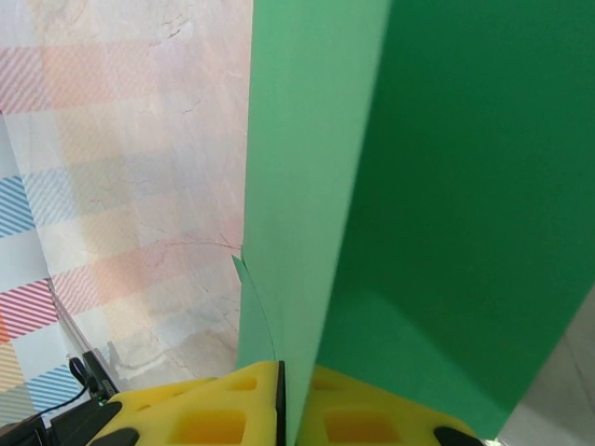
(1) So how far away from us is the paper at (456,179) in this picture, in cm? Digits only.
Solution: 7.7
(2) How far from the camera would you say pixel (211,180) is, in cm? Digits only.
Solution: 16.0
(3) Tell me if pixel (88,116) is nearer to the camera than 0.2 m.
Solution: no
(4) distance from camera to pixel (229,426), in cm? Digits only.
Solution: 6.8
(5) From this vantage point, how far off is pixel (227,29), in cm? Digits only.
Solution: 12.6
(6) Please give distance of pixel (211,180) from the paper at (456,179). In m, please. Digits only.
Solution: 0.103
